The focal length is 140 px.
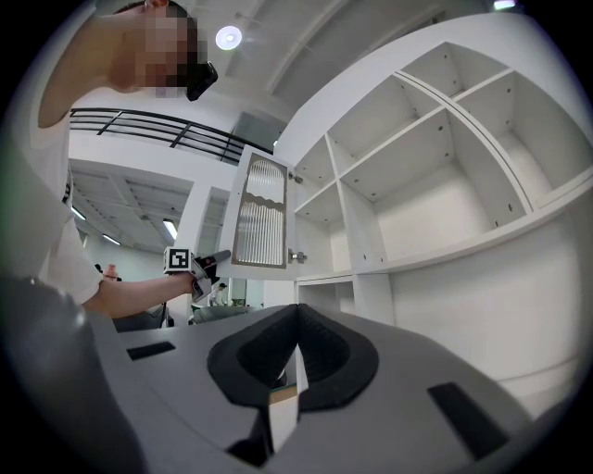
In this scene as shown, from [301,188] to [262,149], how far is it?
2.268 metres

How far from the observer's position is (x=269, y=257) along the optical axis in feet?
1.726

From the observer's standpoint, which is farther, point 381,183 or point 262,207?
point 262,207

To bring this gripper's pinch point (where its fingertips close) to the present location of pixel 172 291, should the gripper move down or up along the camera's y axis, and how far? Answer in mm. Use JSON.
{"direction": "down", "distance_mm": 89}

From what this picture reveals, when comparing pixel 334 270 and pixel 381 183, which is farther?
pixel 334 270

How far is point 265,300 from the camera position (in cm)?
135.8

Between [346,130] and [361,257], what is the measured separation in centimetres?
58.9

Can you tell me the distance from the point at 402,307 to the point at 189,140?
3.043 meters

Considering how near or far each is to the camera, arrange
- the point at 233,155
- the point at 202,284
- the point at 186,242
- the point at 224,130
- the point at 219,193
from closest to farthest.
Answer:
the point at 202,284
the point at 186,242
the point at 219,193
the point at 233,155
the point at 224,130

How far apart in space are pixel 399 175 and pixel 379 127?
1.043 ft

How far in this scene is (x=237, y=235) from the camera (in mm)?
485

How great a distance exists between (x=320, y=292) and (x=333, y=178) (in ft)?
2.178

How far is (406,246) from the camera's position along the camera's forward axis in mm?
436

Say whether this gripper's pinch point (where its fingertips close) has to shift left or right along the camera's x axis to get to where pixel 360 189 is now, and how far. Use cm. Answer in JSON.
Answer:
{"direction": "right", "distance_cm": 25.0}

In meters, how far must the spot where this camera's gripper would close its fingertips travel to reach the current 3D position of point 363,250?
0.353

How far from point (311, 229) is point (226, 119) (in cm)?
344.9

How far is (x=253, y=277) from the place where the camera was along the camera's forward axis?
0.467m

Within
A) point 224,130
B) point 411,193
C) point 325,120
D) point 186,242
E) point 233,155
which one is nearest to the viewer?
point 411,193

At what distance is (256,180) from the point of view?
609 mm

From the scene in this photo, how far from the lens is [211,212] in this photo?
2227mm

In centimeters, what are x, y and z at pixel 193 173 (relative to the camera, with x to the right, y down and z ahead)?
(-126.3, -73.9, 137.6)

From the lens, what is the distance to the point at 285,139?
190.6 cm

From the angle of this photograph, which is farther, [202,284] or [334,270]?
[334,270]

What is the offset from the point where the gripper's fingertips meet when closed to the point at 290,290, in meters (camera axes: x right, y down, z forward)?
(-0.049, 0.358, 0.887)

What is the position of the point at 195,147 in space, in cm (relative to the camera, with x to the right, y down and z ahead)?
(-160.4, -136.0, 167.8)

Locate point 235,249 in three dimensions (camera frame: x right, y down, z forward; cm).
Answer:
(-21.8, 5.2, 46.5)

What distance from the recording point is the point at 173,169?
4.061 ft
